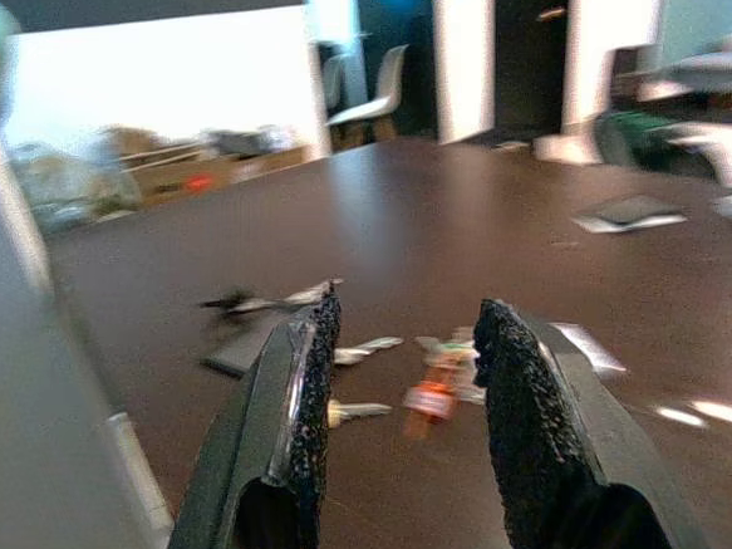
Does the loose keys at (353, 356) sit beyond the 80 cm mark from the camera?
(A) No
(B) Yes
(A)
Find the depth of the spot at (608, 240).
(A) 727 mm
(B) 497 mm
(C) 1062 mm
(B)
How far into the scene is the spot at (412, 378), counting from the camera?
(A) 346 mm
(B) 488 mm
(A)
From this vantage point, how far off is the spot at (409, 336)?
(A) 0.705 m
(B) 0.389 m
(B)
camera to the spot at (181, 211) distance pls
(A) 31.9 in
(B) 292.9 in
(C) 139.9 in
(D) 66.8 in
(A)
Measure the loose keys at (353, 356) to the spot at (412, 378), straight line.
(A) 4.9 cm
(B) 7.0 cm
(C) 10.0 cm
(A)
